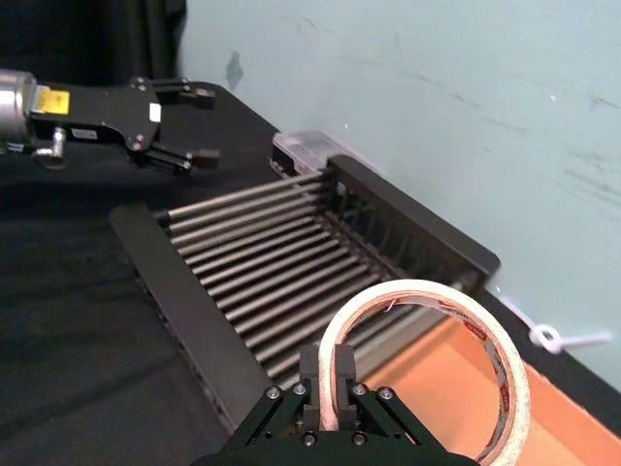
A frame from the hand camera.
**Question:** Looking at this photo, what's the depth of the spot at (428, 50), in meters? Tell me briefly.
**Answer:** I'd say 0.419 meters.

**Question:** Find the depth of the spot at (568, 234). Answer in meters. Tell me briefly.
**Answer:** I'd estimate 0.352 meters.

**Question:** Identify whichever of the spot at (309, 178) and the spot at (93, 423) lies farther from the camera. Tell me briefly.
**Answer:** The spot at (309, 178) lies farther out.

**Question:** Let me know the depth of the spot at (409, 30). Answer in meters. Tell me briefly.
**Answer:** 0.430 meters.

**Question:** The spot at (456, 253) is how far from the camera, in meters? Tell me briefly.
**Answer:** Looks like 0.339 meters.

